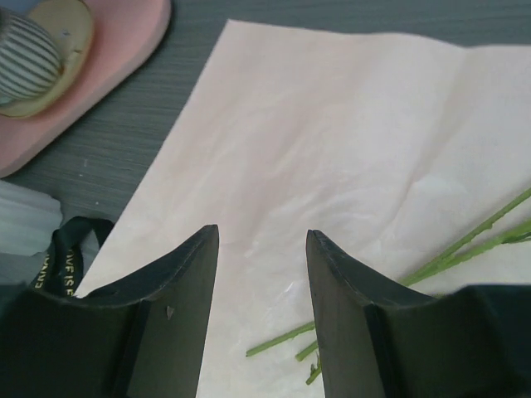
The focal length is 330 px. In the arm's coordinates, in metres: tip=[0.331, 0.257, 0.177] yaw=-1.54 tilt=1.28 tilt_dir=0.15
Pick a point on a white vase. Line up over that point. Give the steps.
White vase: at (30, 213)
Spot straight below the gripper: (327, 279)
Error right in the image ≈ -0.334 m
Error up in the image ≈ 0.085 m
Image right, in the arm's axes = (cos(yaw), sin(yaw)) = (cos(-1.54), sin(-1.54)) = (0.031, -1.000)
Image up, in the arm's axes = (-sin(yaw), cos(yaw)) = (1.000, 0.031)
Move = error right × image right + error up × image up = -0.334 × (0.031, -1.000) + 0.085 × (1.000, 0.031) = (0.075, 0.337) m
New position = tip + move = (0.331, 0.257) + (0.075, 0.337) = (0.406, 0.594) m
Length of the move = √(0.075² + 0.337²) = 0.345 m
Lined up already (within 0.02 m)? 0.345 ≥ 0.02, so no
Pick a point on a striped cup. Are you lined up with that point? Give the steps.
Striped cup: at (30, 58)
Spot straight below the gripper: (327, 279)
Error right in the image ≈ -0.318 m
Error up in the image ≈ 0.262 m
Image right, in the arm's axes = (cos(yaw), sin(yaw)) = (cos(-1.54), sin(-1.54)) = (0.031, -1.000)
Image up, in the arm's axes = (-sin(yaw), cos(yaw)) = (1.000, 0.031)
Move = error right × image right + error up × image up = -0.318 × (0.031, -1.000) + 0.262 × (1.000, 0.031) = (0.252, 0.326) m
New position = tip + move = (0.331, 0.257) + (0.252, 0.326) = (0.583, 0.583) m
Length of the move = √(0.252² + 0.326²) = 0.412 m
Lined up (within 0.02 m)? 0.412 ≥ 0.02, so no
